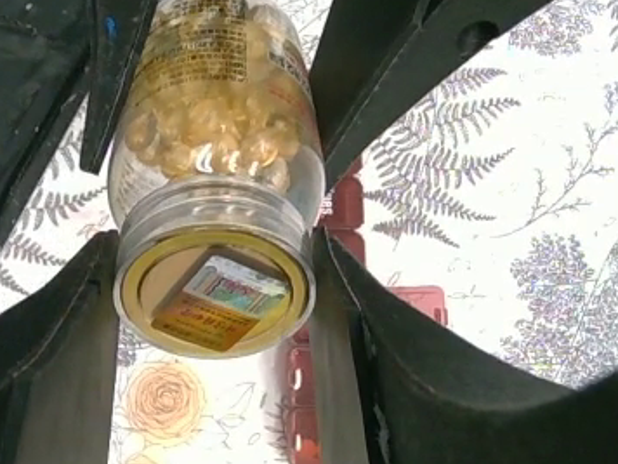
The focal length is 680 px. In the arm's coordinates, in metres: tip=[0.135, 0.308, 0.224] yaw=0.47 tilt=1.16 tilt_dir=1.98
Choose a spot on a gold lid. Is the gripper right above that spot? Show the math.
Gold lid: pixel (153, 298)
Going straight down, the gripper lands at: (220, 250)
Error right in the image ≈ -0.015 m
Error up in the image ≈ -0.012 m
Image right, in the arm's axes = (cos(yaw), sin(yaw)) = (cos(0.47), sin(0.47)) = (0.892, 0.453)
Image up, in the arm's axes = (-sin(yaw), cos(yaw)) = (-0.453, 0.892)
Move = error right * image right + error up * image up = -0.015 * (0.892, 0.453) + (-0.012) * (-0.453, 0.892) = (-0.008, -0.017) m
Target = tip + move = (0.135, 0.308) + (-0.008, -0.017) = (0.127, 0.291) m
Length of the move = sqrt((-0.008)^2 + (-0.017)^2) = 0.019 m
Lined up (within 0.02 m)? 0.019 < 0.02, so yes
